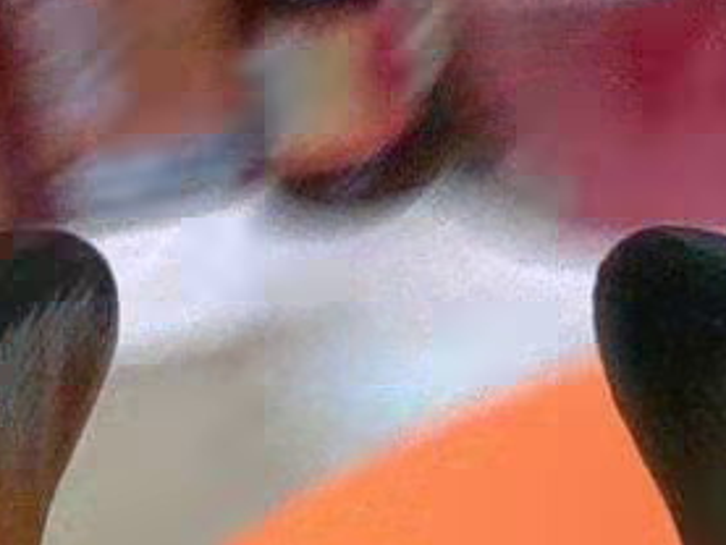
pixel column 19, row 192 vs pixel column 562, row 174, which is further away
pixel column 19, row 192
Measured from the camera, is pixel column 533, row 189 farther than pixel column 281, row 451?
yes
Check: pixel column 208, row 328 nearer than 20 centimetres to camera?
no
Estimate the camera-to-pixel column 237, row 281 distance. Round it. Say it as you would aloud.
thirty-three centimetres
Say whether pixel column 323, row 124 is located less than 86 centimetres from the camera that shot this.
yes
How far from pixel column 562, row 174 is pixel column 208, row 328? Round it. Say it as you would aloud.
eleven centimetres
